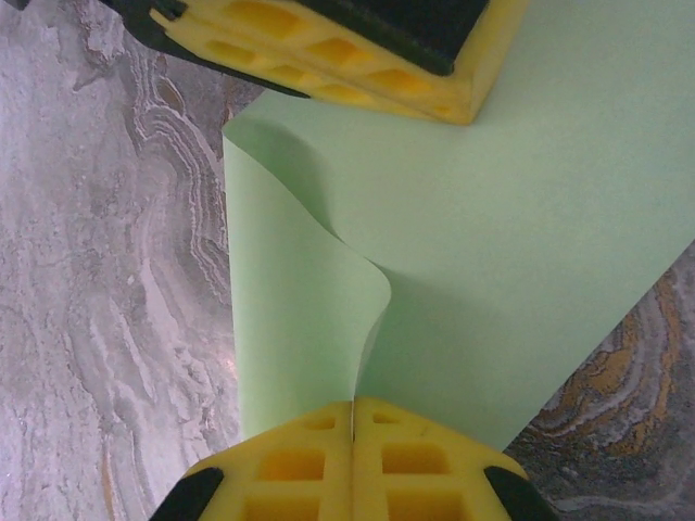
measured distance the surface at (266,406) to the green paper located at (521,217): 7.4 centimeters
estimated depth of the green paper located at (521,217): 8.8 centimeters
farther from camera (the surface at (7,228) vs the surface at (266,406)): the surface at (7,228)
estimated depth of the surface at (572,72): 8.7 centimeters
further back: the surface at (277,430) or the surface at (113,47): the surface at (113,47)
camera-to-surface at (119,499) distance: 11.7 centimeters
